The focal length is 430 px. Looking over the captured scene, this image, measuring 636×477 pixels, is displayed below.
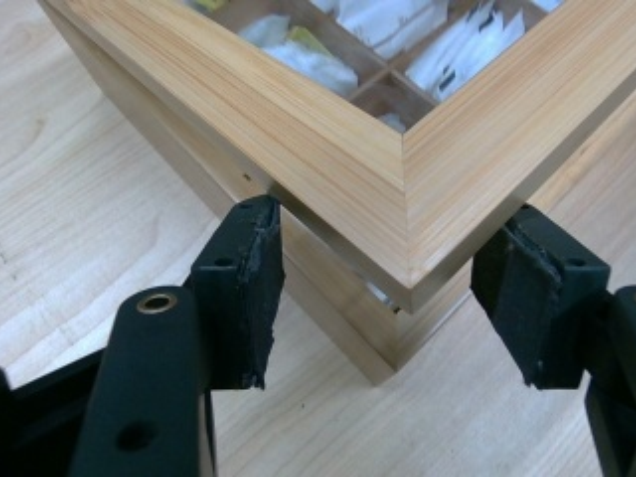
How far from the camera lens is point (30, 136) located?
253 mm

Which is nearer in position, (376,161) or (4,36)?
(376,161)

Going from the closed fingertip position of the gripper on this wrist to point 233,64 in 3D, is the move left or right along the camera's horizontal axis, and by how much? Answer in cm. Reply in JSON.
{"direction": "left", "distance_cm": 4.2}

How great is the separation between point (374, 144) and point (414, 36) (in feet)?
0.361

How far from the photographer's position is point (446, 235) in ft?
0.275

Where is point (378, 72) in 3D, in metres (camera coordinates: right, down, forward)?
(0.024, -0.066, 0.170)

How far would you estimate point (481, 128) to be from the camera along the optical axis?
94 mm

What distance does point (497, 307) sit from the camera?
3.73 inches

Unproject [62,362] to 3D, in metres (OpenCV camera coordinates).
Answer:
(-0.115, 0.056, 0.203)

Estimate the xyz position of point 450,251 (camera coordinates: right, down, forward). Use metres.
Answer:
(0.026, 0.003, 0.083)

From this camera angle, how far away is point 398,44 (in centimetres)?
18.1

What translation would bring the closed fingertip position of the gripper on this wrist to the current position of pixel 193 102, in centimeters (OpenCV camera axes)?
(-5.1, -3.9, 0.8)

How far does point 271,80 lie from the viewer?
11.6cm

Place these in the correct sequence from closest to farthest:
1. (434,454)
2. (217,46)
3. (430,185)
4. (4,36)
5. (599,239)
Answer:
(430,185) < (217,46) < (434,454) < (599,239) < (4,36)

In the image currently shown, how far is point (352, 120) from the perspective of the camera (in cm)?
10.2

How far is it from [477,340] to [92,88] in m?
0.258

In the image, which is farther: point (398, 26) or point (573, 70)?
point (398, 26)

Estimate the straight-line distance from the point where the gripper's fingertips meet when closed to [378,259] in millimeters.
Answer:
27

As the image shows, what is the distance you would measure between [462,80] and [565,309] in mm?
116

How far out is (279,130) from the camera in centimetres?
10.5

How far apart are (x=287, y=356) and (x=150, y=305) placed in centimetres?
13.0

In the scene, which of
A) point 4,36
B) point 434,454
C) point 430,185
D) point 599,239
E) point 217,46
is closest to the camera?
point 430,185

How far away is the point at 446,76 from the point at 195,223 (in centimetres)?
14.0

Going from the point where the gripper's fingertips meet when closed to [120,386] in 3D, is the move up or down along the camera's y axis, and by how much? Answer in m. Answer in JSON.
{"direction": "down", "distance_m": 0.017}

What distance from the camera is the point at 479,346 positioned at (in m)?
0.195

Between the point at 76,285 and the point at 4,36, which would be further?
the point at 4,36

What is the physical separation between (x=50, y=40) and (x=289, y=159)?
0.263 m
